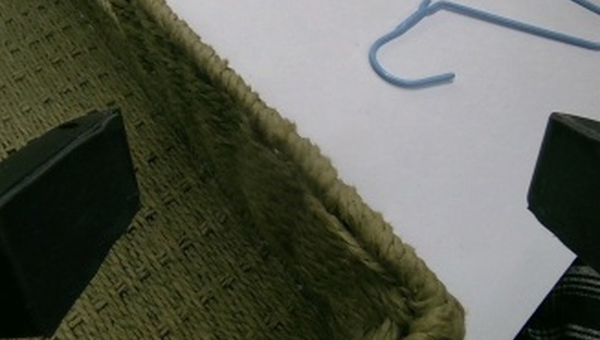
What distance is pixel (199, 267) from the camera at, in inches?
7.6

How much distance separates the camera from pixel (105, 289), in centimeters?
18.3

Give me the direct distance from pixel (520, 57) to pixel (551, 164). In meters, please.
0.249

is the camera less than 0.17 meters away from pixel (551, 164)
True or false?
true

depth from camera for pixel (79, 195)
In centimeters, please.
7.0

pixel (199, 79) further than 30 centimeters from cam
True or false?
false

